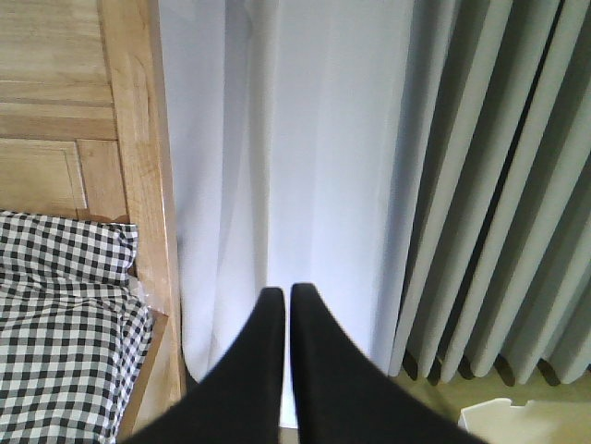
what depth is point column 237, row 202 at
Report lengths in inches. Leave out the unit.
34.2

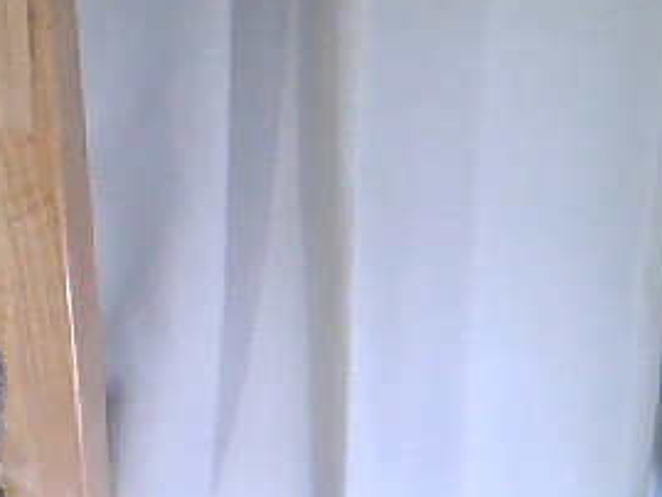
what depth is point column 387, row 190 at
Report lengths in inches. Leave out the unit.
31.1

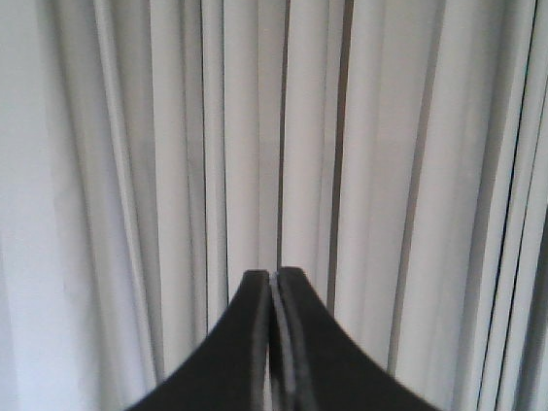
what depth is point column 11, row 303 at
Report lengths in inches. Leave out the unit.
34.7

